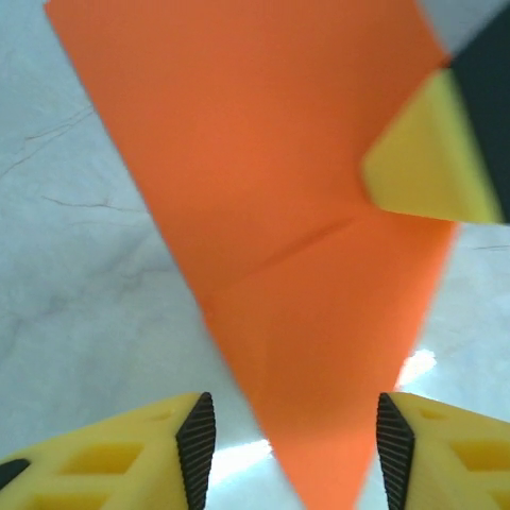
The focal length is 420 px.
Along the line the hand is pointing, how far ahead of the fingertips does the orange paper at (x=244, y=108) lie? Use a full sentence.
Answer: Moving straight along its axis, the tool tip reaches the level of the orange paper at (x=244, y=108) after 0.07m.
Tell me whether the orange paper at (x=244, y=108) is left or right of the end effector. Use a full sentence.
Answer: From the hand's current position, the orange paper at (x=244, y=108) is to the left.
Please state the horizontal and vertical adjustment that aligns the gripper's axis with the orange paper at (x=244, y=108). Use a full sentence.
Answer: In the gripper's own frame, pointing the fingers straight at the orange paper at (x=244, y=108) calls for a shift of 0.02m left and 0.06m up.
